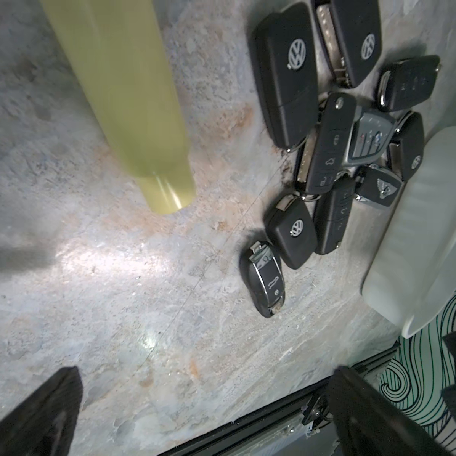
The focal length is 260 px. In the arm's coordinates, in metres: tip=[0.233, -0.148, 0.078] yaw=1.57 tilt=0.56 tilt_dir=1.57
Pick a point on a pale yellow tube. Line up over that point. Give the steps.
Pale yellow tube: pixel (127, 90)
Going straight down, the gripper lands at: (138, 276)
Offset right in the image ~ -0.003 m
Offset up in the image ~ 0.089 m
Image right, in the arm's axes = (cos(yaw), sin(yaw)) = (cos(1.57), sin(1.57)) = (0.001, 1.000)
Image up, in the arm's axes = (-sin(yaw), cos(yaw)) = (-1.000, 0.001)
Move = offset right * image right + offset up * image up = -0.003 * (0.001, 1.000) + 0.089 * (-1.000, 0.001) = (-0.089, -0.003) m
Goal = tip + move = (0.233, -0.148) + (-0.089, -0.003) = (0.144, -0.151) m
Length of the move = sqrt((-0.089)**2 + (-0.003)**2) = 0.089 m
Lined up before the move (within 0.02 m)? 0.089 >= 0.02, so no
